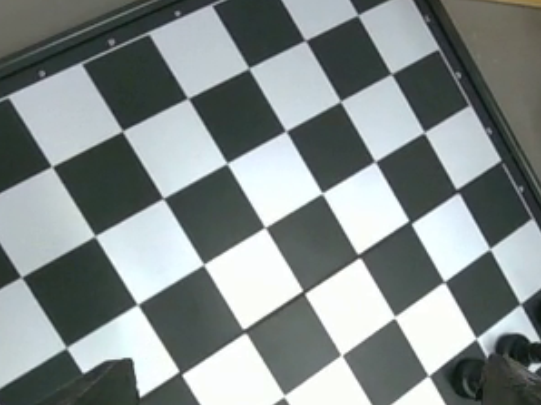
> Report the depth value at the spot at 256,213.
The camera is 34.3 centimeters from the spot at 256,213.
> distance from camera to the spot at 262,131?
It's 35.3 centimeters away.
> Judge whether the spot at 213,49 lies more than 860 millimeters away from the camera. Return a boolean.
false
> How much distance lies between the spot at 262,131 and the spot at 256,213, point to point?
It's about 4.1 centimeters.
